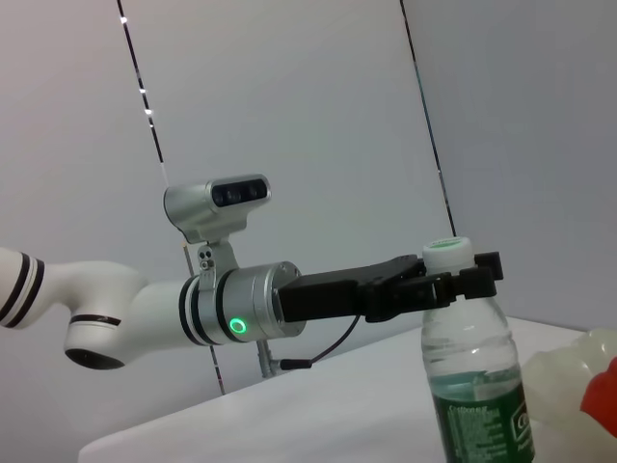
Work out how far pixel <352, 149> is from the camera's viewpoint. around 878 mm
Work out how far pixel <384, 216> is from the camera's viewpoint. around 892 mm
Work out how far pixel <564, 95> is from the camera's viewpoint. around 657 mm
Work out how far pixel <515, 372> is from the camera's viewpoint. around 372 mm
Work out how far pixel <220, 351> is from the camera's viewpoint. around 838 mm
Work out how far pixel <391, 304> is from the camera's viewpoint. around 376 mm
